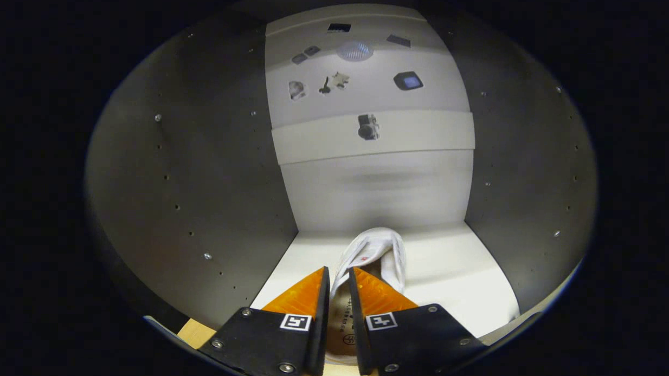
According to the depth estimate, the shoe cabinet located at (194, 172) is 14 cm from the camera.
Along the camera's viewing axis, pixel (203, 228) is 14 cm out.
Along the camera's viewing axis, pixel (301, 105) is 26 cm out.
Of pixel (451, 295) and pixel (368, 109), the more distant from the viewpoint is pixel (368, 109).
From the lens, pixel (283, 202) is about 30 cm away.
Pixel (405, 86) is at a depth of 22 cm.
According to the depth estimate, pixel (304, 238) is 32 cm from the camera.
